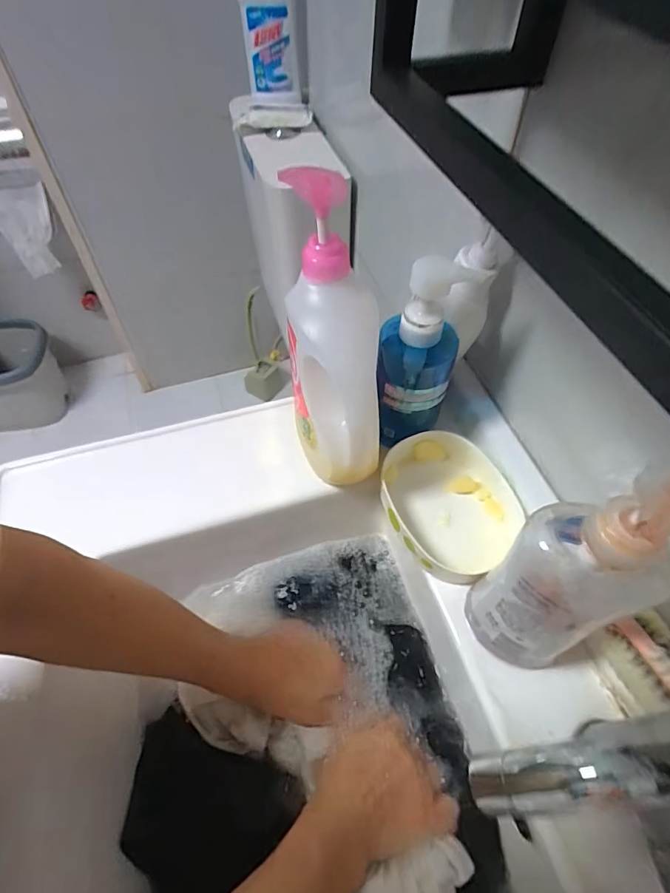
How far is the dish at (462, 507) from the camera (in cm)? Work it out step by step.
Endpoints: (403, 440), (495, 566)
Real size ≈ 14.5 cm
Size in the image = √((495 − 403)² + (566 − 440)²) = 156 px
Focal length ≈ 480 px
Depth = focal length × real size / size in the image = 480 × 14.5 / 156 = 44.6 cm
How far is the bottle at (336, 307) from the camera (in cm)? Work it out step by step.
Endpoints: (325, 169), (340, 486)
Real size ≈ 25.6 cm
Size in the image = √((340 − 325)² + (486 − 169)²) = 317 px
Depth = focal length × real size / size in the image = 480 × 25.6 / 317 = 38.8 cm
